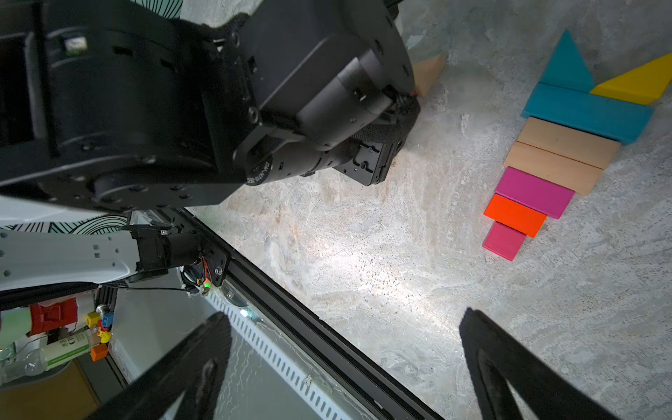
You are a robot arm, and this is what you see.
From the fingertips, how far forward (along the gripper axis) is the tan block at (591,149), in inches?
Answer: 6.3 in.
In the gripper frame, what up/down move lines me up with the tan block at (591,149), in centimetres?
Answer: You'd move 3.5 cm up.
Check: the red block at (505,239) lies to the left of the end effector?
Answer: no
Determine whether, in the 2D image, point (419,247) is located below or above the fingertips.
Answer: In the 2D image, point (419,247) is above the fingertips.
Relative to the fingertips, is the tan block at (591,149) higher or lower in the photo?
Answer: The tan block at (591,149) is higher in the photo.
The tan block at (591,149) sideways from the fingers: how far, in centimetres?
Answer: My estimate is 23.2 cm right.
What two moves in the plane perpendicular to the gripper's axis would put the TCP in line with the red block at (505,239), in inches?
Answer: Shift 6.7 in right and 2.1 in down.
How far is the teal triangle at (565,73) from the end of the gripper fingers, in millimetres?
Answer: The teal triangle at (565,73) is 297 mm away.
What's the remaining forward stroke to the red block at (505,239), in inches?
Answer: 5.9 in ahead.
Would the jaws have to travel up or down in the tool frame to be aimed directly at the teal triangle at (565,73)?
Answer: It's up.
